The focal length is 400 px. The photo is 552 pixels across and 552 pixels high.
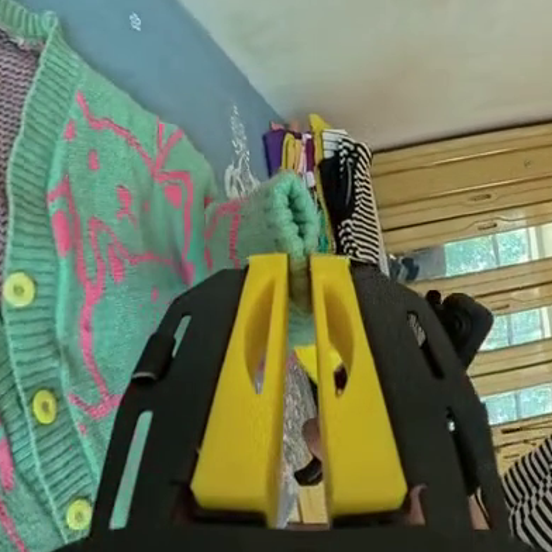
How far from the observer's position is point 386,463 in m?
0.07

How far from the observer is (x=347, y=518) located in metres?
0.06

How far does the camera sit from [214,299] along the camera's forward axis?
0.348 ft

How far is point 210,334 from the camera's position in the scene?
0.09 m

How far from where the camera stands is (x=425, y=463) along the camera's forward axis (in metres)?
0.07

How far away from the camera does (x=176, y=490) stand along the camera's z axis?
0.207 feet

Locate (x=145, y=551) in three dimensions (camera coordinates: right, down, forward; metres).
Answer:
(-0.020, 0.041, 0.049)

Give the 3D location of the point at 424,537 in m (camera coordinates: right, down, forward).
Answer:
(0.022, 0.039, 0.049)

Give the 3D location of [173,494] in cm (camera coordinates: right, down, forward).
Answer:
(-1.8, 3.8, 6.2)

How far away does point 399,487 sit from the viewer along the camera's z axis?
62 mm

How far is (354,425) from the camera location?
2.87 inches

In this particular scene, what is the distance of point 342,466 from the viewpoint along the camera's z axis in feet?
0.22
